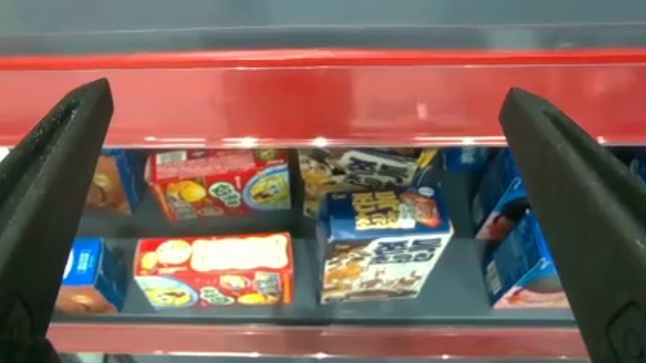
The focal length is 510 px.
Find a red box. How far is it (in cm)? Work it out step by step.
Pixel: (230, 270)
Endpoints: (135, 273), (292, 268)
Size in the image = √((292 − 135)² + (273 − 268)²) = 157 px
Actual size ≈ 15.1 cm
Distance from the camera = focal length × actual size / size in the image = 510 × 15.1 / 157 = 49.1 cm
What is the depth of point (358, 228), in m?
0.426
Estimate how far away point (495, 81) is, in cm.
20.0
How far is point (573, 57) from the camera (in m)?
0.197
